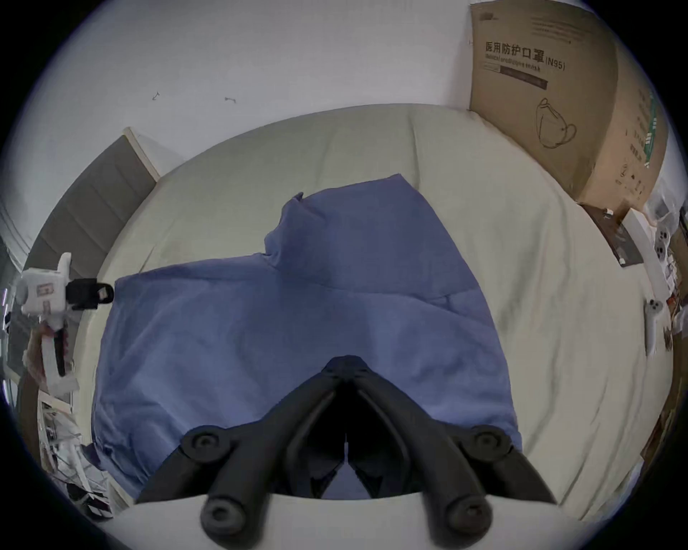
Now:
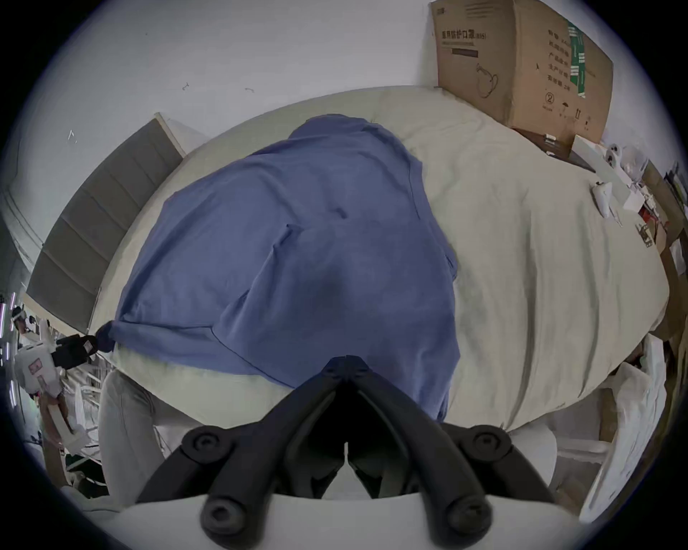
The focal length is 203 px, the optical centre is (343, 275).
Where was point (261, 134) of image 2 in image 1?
[230, 180]
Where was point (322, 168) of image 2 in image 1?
hidden
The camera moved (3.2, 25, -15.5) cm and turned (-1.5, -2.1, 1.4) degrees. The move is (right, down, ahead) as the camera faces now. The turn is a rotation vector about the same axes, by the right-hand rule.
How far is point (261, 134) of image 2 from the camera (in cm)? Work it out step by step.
In image 1: (230, 180)
Lens distortion: too large to triangulate
Depth ≈ 52.4 cm
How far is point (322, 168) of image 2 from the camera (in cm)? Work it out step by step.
In image 1: hidden, so can't triangulate
Depth ≈ 31.0 cm
